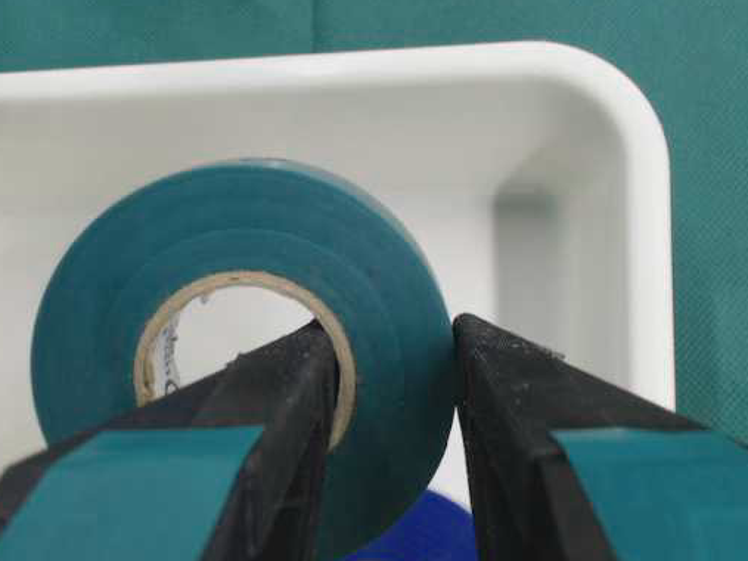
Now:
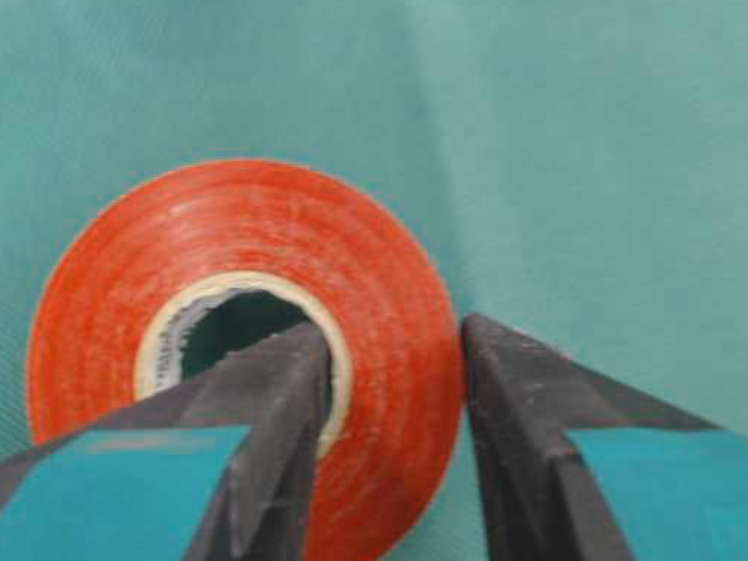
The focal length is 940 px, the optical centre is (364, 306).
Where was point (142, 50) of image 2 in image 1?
out of view
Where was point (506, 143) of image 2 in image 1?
out of view
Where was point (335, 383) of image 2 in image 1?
moved
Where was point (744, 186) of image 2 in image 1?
out of view
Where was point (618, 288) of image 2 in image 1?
out of view
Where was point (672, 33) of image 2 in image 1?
out of view
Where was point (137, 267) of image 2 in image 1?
moved
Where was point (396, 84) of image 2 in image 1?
out of view
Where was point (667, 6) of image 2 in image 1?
out of view
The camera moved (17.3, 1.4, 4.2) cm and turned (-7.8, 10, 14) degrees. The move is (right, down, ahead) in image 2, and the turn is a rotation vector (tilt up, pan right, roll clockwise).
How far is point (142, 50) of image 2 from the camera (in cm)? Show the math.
In image 1: out of view, so can't triangulate
Depth ~ 19.1 cm
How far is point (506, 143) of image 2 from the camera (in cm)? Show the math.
In image 1: out of view, so can't triangulate
Depth ~ 18.6 cm
